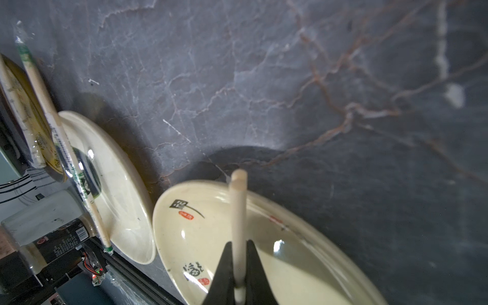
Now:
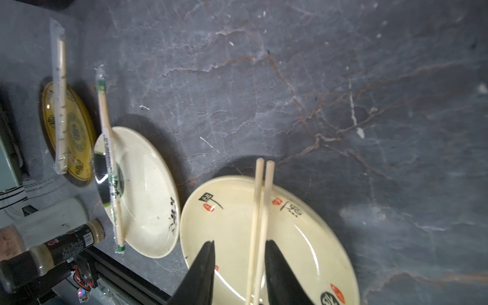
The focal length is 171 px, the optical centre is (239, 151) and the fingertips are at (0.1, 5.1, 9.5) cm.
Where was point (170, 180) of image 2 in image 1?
[137, 179]
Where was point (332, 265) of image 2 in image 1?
out of view
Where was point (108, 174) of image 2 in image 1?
[71, 172]
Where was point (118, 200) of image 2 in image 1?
[90, 200]
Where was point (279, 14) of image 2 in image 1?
out of view
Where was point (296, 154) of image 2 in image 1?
[307, 143]
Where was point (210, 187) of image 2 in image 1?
[178, 194]
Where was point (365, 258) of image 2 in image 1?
out of view
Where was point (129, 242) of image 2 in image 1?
[114, 243]
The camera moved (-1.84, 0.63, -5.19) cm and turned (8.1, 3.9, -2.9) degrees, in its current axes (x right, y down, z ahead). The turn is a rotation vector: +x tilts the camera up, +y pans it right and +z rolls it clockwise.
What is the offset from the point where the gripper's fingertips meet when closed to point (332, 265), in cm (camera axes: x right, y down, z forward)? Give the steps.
Same point in image 1: out of view, so can't triangulate
Depth by eye ≈ 11.4 cm
Right of the camera ≈ 6.3 cm
Down from the camera ≈ 7.1 cm
Offset = (right, down, depth) - fingertips = (6.3, 7.1, 11.4) - (0.1, 5.1, 9.5) = (6.2, 2.0, 1.9) cm
Between the fingers? no
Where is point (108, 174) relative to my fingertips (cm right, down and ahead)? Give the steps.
Same point in image 1: (71, 172)
Lens distortion: small
Without the rotation = (71, 172) rotated by (-8.1, -3.9, 2.9) degrees = (40, 190)
Shift in x = 40 - 108 = -68 px
Pixels from centre = 40 - 239 = -199 px
Depth = (focal length * move right - pixels from centre * move ahead) / shift = (171 * (-1.84) - (-199) * (-5.19)) / (-68) = (-314.64 - 1032.81) / (-68) = -1347.45 / (-68) = 19.8 cm
Right of the camera ≈ -15.3 cm
Down from the camera ≈ 2.5 cm
Offset = (right, down, depth) - fingertips = (-15.3, 2.5, 19.8) - (0.1, 5.1, 9.5) = (-15.4, -2.6, 10.3) cm
Between the fingers? no
